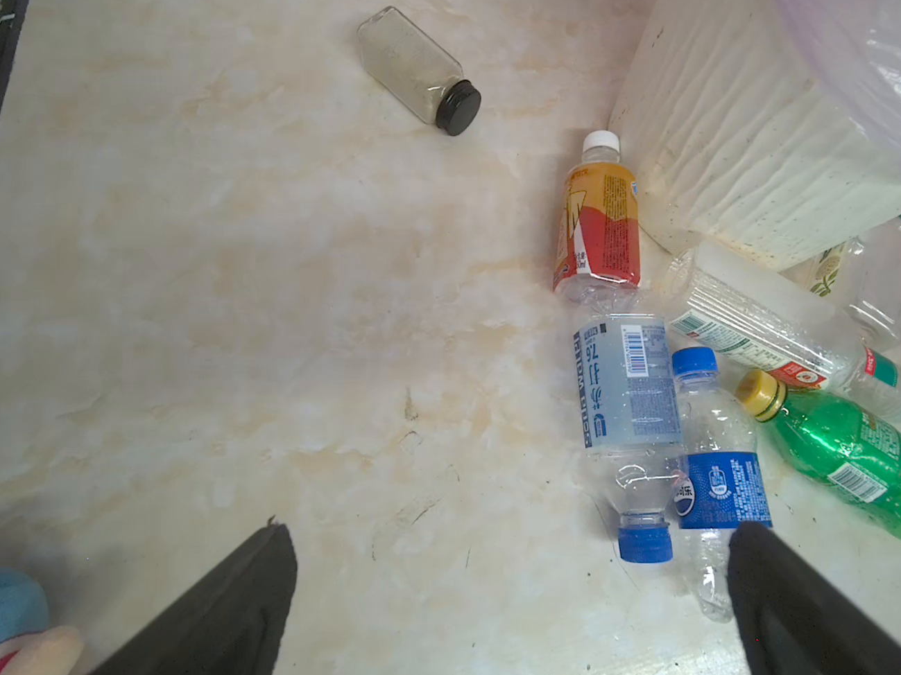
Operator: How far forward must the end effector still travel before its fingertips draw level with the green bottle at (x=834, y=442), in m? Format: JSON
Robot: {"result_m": 0.170}
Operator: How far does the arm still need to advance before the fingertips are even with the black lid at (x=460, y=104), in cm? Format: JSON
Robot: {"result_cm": 33.4}
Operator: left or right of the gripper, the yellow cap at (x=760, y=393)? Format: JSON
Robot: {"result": "right"}
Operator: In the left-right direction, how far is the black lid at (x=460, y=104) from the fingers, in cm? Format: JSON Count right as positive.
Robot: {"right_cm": -3.5}
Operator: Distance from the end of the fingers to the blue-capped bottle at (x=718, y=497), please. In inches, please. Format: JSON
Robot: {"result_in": 9.3}
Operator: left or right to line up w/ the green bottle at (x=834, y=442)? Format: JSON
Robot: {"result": "right"}
